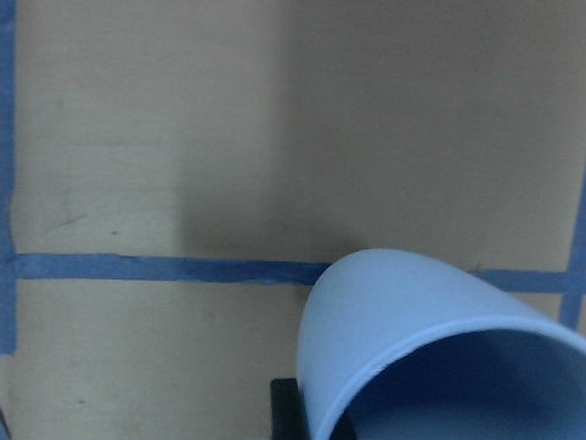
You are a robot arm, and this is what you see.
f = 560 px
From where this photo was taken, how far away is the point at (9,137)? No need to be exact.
0.21 m
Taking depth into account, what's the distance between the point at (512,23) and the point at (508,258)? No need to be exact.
0.10 m
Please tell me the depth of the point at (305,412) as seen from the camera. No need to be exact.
0.14 m
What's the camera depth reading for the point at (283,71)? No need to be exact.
0.23 m
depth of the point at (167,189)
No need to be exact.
0.23 m
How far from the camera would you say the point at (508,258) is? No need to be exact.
0.26 m
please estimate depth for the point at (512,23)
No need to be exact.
0.24 m
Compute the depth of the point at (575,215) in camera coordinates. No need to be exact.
0.26 m
